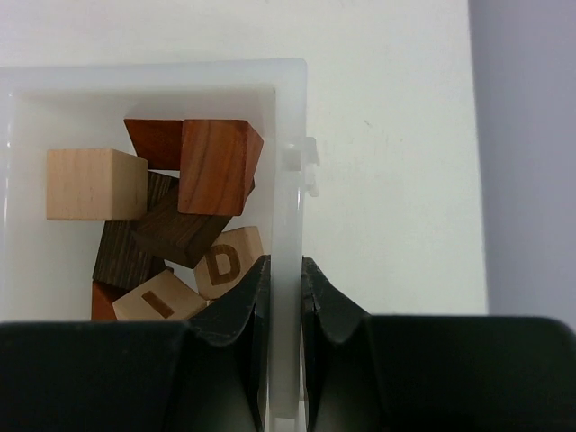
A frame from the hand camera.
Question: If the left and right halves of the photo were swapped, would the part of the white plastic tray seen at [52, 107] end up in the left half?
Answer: no

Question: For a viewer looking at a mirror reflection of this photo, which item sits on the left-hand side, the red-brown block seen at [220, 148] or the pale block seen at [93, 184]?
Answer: the red-brown block

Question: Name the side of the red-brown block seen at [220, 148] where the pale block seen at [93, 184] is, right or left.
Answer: left

